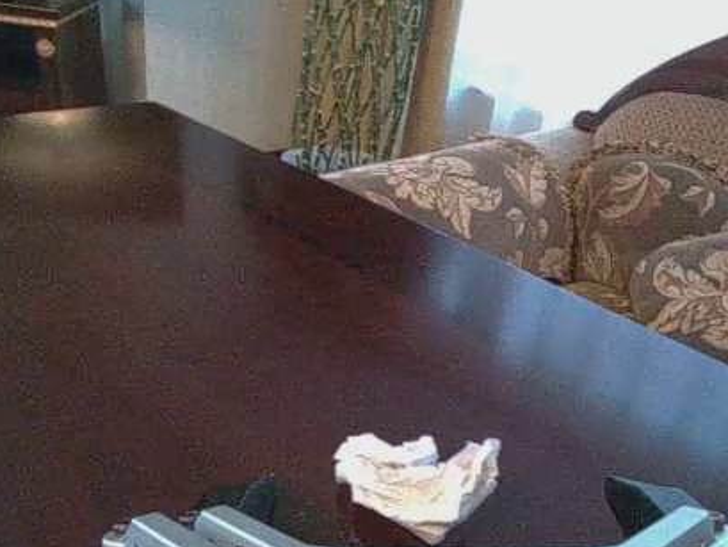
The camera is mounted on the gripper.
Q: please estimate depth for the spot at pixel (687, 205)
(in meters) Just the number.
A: 1.23
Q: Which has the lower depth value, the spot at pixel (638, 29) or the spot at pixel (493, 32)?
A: spot at pixel (638, 29)
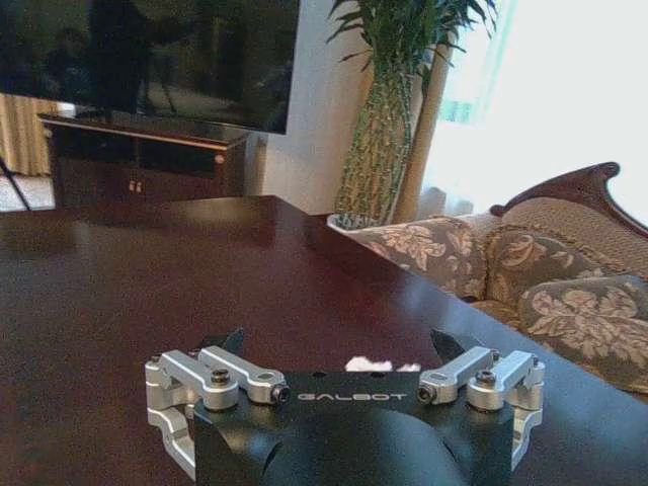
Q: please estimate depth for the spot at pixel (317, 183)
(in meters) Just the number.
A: 2.85
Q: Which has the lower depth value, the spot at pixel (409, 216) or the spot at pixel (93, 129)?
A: spot at pixel (93, 129)
